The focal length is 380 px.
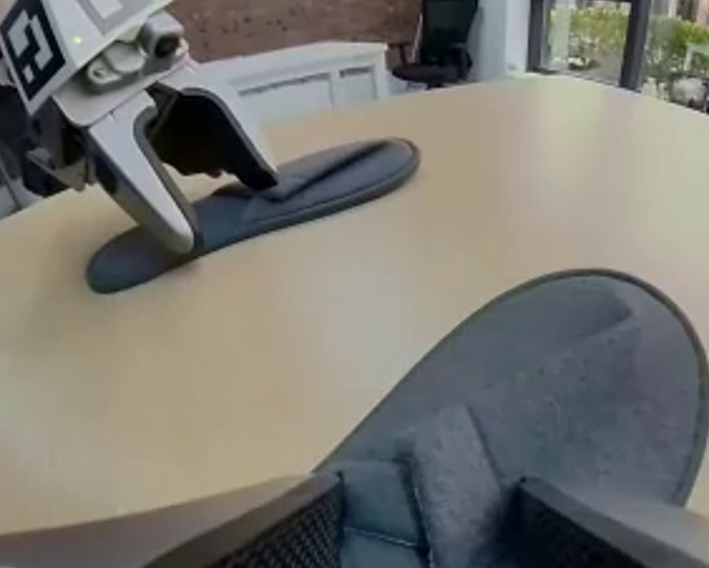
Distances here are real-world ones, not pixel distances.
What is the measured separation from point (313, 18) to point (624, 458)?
3.597 m

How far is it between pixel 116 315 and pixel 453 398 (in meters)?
0.204

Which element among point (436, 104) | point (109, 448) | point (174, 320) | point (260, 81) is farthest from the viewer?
point (260, 81)

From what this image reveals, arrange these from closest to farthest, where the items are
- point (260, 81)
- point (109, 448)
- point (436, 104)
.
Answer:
point (109, 448)
point (436, 104)
point (260, 81)

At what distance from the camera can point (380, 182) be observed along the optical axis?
0.909 ft

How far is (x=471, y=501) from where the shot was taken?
8.8 cm

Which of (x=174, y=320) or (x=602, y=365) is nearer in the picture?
(x=602, y=365)

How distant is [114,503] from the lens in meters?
0.124

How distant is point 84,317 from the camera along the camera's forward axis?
221 mm

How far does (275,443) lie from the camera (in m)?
0.135

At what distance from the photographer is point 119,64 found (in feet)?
0.629

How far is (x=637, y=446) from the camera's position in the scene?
0.280 ft

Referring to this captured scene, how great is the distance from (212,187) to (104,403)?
241mm

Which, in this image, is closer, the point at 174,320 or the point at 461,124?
the point at 174,320

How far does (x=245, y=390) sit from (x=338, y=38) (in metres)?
3.588

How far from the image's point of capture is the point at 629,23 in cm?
166.1

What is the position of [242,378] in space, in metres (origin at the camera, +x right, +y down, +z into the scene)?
(-0.049, 0.040, 0.163)

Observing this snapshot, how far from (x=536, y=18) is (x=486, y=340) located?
3271mm

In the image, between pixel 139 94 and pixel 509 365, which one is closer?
pixel 509 365

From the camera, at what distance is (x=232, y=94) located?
26.4cm

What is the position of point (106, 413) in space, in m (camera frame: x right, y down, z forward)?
(-0.115, 0.057, 0.159)

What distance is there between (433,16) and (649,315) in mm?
3323

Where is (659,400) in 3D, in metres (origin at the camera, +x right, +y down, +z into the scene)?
(0.093, 0.037, 0.090)
